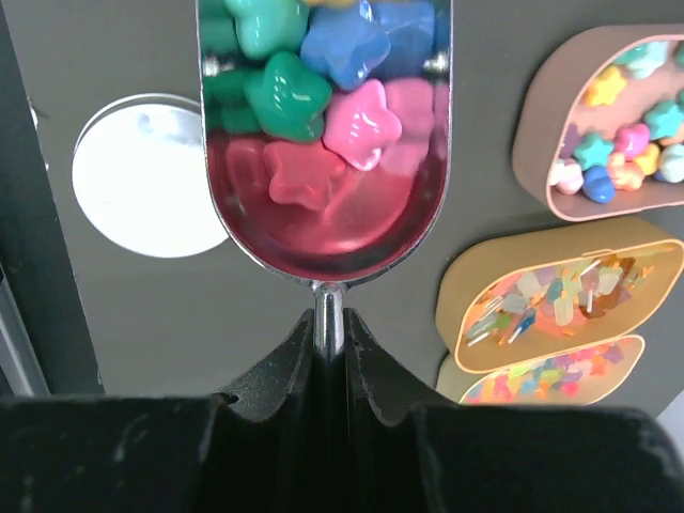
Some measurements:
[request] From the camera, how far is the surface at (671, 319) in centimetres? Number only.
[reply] 45.3
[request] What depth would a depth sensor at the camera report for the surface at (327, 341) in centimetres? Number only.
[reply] 10.6
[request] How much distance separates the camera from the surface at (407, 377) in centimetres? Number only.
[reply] 8.9
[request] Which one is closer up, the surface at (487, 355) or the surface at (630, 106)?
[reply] surface at (630, 106)
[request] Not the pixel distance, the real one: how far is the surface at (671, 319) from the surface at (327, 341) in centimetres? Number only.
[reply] 50.5
